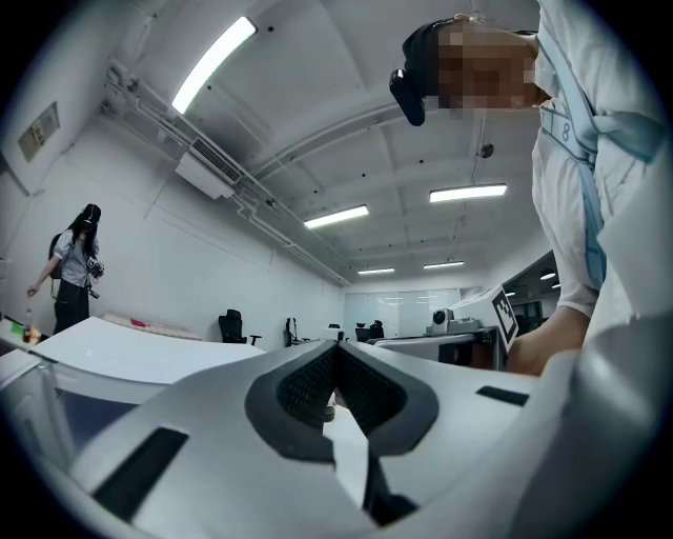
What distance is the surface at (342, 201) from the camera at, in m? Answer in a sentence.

The depth is 3.35 metres.

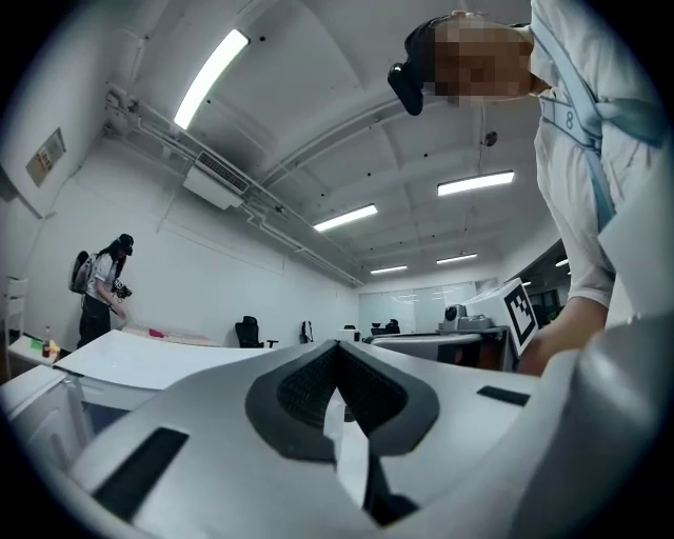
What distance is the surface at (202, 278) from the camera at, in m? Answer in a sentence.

The depth is 2.16 metres.

